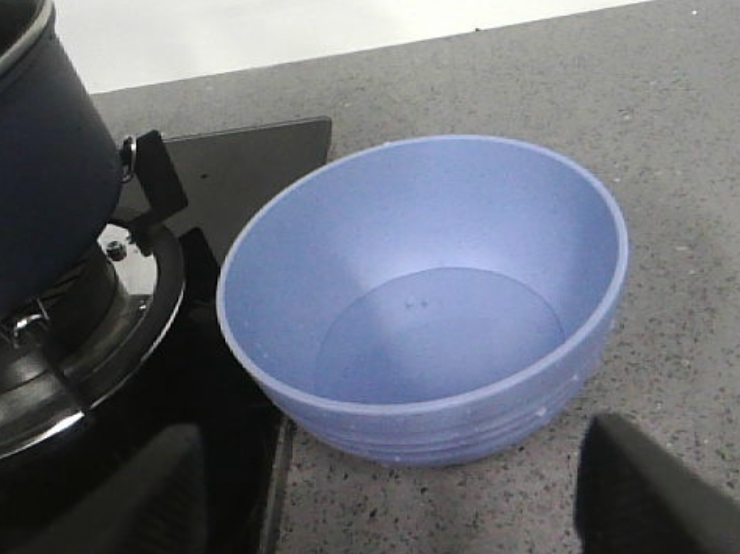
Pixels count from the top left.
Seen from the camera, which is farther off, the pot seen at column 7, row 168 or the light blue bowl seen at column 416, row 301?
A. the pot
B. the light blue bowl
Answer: B
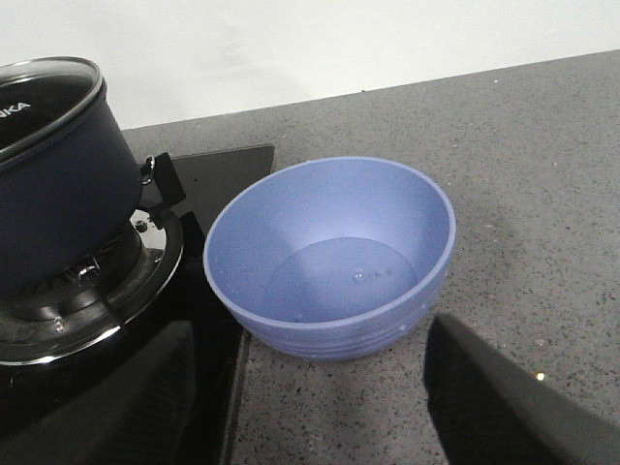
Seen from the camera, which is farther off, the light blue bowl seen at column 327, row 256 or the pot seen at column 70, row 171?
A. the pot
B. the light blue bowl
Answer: B
